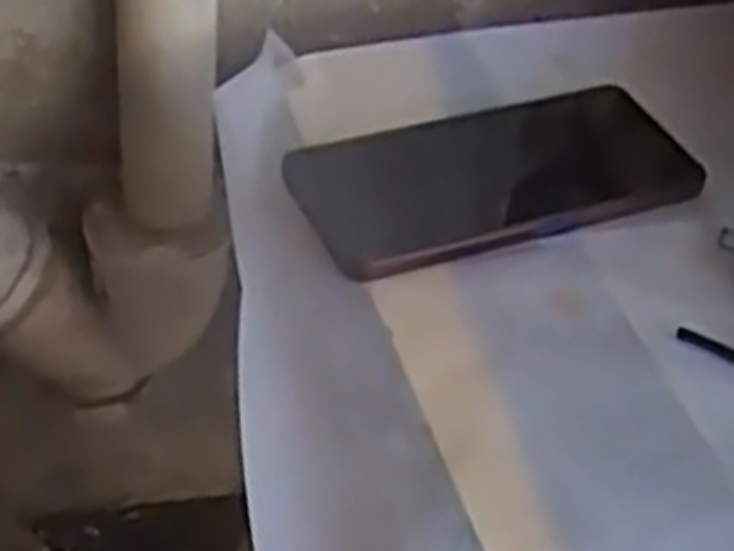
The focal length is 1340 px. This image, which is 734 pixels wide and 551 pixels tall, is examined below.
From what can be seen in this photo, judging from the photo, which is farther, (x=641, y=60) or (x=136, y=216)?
(x=136, y=216)

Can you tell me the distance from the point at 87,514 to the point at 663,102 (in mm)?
549

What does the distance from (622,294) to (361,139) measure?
0.426 feet

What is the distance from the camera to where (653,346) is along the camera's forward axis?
0.48 meters

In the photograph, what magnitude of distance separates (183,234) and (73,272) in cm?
7.9

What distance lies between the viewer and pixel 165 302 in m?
0.74

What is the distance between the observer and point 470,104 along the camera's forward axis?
0.59 meters

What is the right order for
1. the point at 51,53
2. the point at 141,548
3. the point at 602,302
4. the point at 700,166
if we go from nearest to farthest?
the point at 602,302 < the point at 700,166 < the point at 51,53 < the point at 141,548

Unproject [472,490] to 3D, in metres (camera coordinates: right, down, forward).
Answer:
(0.034, 0.069, 0.428)

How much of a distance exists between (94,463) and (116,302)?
0.24 meters

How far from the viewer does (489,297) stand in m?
0.49

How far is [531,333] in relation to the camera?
0.48m

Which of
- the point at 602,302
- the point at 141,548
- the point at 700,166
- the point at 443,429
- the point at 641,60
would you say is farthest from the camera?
the point at 141,548

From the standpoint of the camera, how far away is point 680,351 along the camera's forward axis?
0.48 meters

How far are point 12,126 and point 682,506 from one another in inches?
17.95

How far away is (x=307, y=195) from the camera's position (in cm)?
53.1

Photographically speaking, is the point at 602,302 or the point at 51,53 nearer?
the point at 602,302

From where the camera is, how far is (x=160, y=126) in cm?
69.6

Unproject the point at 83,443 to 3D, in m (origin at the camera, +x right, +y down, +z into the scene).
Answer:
(-0.192, 0.114, 0.925)

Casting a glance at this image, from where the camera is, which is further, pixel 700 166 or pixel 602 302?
pixel 700 166

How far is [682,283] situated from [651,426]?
7.9 cm

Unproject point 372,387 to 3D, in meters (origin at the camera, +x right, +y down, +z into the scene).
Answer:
(0.002, 0.039, 0.467)

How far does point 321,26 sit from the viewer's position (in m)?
0.72
